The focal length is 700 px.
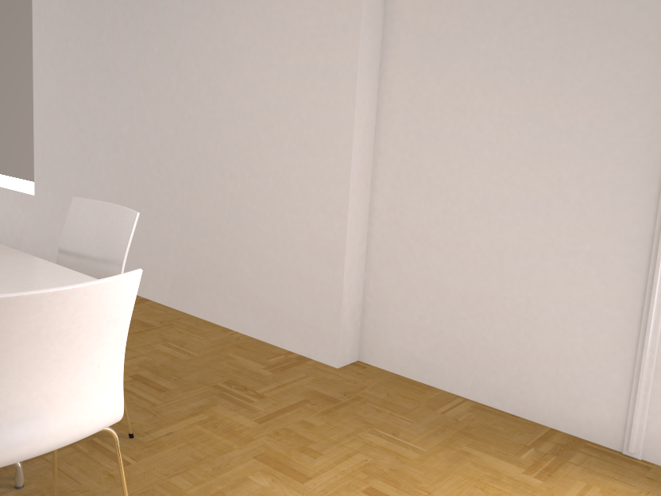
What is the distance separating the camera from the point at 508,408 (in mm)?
3382

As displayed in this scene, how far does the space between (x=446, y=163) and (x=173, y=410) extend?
1.73 m

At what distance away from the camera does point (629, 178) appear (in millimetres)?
2908

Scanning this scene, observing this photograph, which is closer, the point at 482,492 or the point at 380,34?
the point at 482,492

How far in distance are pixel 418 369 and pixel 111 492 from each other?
5.67 ft

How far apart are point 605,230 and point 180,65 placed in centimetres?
270

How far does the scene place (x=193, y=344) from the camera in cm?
401

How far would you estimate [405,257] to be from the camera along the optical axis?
3.65 m

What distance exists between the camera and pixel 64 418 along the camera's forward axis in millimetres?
1832

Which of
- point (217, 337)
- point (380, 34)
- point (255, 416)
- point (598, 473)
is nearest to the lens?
point (598, 473)

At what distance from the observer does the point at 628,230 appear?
2.94 m

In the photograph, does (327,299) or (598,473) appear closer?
(598,473)

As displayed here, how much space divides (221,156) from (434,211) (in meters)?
1.40

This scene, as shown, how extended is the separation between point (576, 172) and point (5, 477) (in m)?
2.56

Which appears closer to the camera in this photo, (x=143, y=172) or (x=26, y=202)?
(x=143, y=172)

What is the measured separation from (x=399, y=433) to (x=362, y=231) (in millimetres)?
1118

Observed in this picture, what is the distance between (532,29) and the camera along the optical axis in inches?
122

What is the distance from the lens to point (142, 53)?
4.56 meters

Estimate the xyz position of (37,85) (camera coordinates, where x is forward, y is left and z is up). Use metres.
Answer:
(5.45, 2.30, 1.28)

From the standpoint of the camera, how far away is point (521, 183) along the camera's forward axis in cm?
320

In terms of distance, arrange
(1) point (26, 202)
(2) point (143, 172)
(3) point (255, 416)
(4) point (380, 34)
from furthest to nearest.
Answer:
(1) point (26, 202), (2) point (143, 172), (4) point (380, 34), (3) point (255, 416)

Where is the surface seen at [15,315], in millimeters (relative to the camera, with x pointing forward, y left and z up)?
(1609, 725, -154)

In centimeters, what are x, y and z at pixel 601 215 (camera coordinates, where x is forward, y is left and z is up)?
(300, -114, 14)
